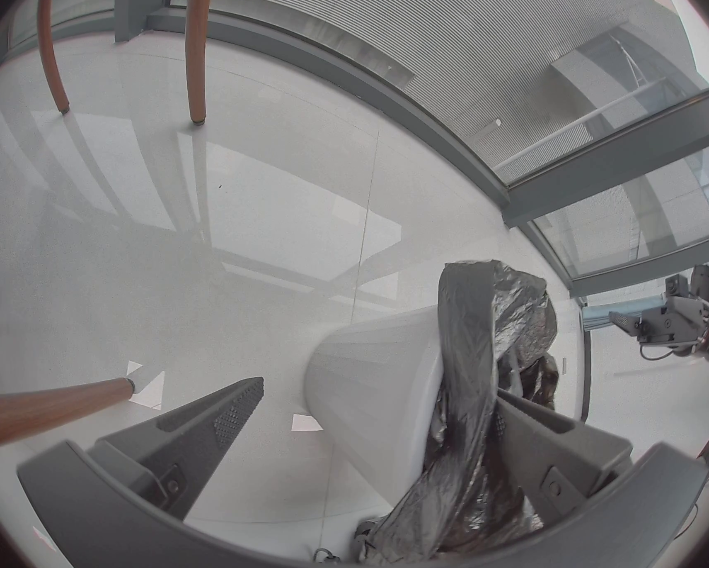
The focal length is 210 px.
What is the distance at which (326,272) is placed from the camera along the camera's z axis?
0.321 meters

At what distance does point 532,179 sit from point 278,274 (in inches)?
36.82

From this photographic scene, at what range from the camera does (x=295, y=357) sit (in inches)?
10.61

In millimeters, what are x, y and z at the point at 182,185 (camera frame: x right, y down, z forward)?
(-236, -134, 229)

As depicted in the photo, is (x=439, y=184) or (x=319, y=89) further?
(x=439, y=184)

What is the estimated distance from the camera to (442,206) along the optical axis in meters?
0.546

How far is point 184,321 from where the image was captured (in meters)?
0.208

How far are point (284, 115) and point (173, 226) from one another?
0.299 meters

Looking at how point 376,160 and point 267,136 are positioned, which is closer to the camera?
point 267,136

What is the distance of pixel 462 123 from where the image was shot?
56.3 cm

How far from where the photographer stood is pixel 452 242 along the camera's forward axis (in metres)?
0.529

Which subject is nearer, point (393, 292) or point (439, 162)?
point (393, 292)

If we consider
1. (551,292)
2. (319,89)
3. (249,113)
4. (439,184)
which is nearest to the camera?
(249,113)

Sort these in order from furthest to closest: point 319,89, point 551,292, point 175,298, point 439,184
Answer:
point 551,292, point 439,184, point 319,89, point 175,298

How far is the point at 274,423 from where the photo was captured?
23.7 cm

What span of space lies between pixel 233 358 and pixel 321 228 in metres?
0.225

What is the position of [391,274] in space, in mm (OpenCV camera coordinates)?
(68, -18, 390)

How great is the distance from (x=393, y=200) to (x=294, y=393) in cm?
40.6

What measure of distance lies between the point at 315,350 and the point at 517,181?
3.148 feet

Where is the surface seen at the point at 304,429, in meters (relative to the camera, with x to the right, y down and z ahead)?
(-0.068, 0.197, 0.254)

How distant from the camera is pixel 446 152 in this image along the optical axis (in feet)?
2.000

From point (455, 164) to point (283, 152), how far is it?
1.965 ft

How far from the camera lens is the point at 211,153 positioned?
0.839 feet
